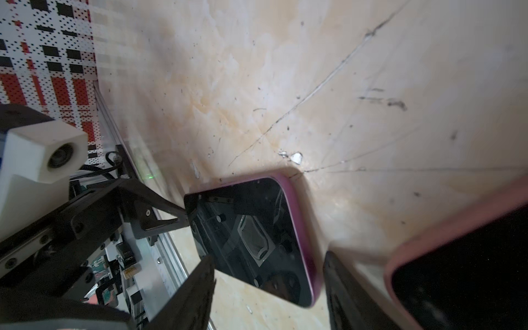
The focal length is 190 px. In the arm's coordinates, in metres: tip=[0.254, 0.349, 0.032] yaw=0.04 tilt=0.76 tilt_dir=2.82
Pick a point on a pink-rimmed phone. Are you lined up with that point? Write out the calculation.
Pink-rimmed phone: pixel (457, 271)
Going straight down, the gripper lands at: (281, 252)
Error right in the picture ≈ 0.065 m
Error up in the picture ≈ 0.027 m, after correcting for the viewing angle (in raw pixels, the point is below the landing spot)
Picture right, in the arm's axes = (cos(yaw), sin(yaw)) = (cos(0.04), sin(0.04)) = (0.999, 0.040)
Picture up, in the arm's axes = (-sin(yaw), cos(yaw)) = (-0.040, 0.999)
Move = error right · picture right + error up · picture up = 0.065 · (0.999, 0.040) + 0.027 · (-0.040, 0.999) = (0.064, 0.030) m
New position = tip + move = (0.254, 0.349) + (0.064, 0.030) = (0.318, 0.379) m
Distance to move = √(0.064² + 0.030²) = 0.071 m
Lined up (within 0.02 m)? 0.071 ≥ 0.02, so no
